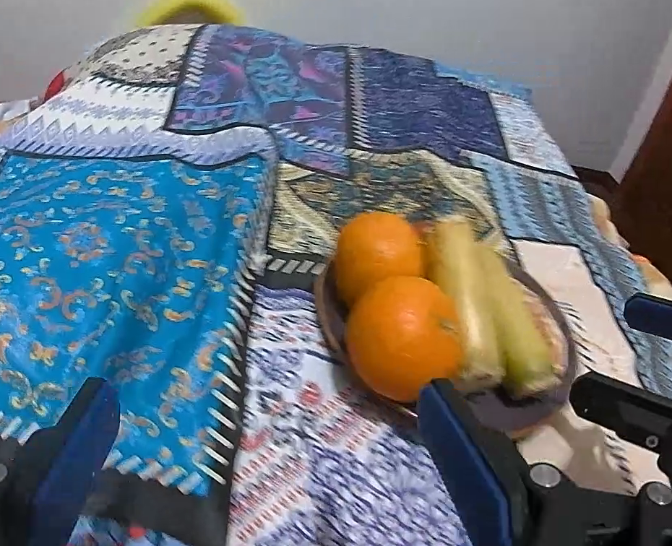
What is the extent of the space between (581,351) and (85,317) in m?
0.354

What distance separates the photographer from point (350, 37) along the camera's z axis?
1231 millimetres

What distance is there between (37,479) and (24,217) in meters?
0.229

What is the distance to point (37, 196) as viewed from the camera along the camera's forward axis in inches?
9.94

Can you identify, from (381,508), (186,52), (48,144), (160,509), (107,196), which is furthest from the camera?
(186,52)

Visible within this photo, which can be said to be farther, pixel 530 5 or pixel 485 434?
pixel 530 5

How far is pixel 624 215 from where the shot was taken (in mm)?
1892

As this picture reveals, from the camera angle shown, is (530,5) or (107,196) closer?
(107,196)

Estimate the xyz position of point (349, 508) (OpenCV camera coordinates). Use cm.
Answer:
(1.0, 11.6, 19.8)

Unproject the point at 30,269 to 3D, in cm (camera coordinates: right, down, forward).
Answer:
(-16.8, -0.1, 20.5)

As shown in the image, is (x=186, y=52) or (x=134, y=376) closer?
(x=134, y=376)

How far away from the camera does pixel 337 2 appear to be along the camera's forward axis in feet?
3.735

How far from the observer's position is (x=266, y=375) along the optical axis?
0.762ft

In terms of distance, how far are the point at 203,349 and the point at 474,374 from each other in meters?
0.148

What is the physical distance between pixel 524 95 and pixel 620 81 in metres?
1.526

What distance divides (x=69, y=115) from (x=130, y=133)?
0.230ft

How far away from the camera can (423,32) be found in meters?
1.272

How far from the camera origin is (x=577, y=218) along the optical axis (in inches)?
19.31

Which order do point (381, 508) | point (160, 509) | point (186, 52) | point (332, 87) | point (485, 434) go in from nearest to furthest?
1. point (485, 434)
2. point (160, 509)
3. point (381, 508)
4. point (186, 52)
5. point (332, 87)

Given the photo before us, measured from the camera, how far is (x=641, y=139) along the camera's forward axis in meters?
1.781

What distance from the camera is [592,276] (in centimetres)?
39.8

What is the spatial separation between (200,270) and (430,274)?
0.145m

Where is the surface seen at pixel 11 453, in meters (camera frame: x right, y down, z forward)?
(-0.150, 0.089, 0.157)
